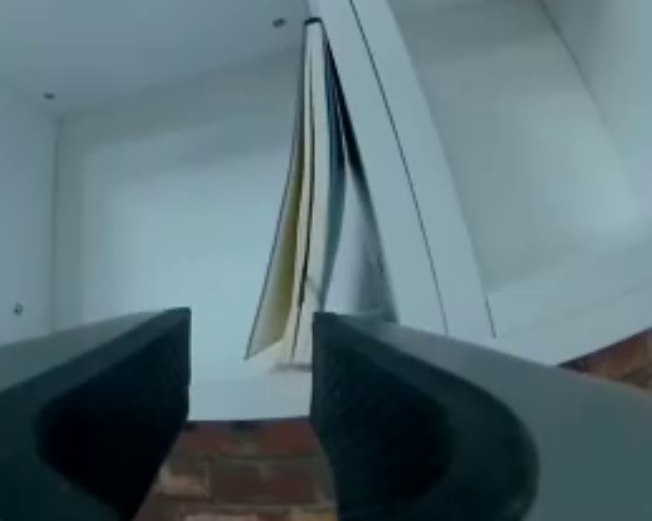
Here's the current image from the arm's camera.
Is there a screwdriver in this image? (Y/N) N
